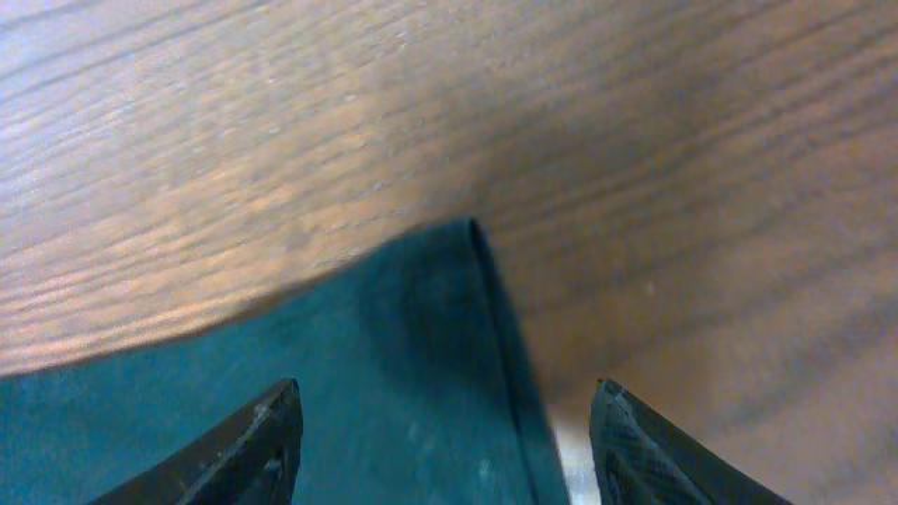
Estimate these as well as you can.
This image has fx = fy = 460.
> What's the distance from the claw tips to the fabric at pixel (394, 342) in meters? No need to be exact. Leave out the unit.
0.04
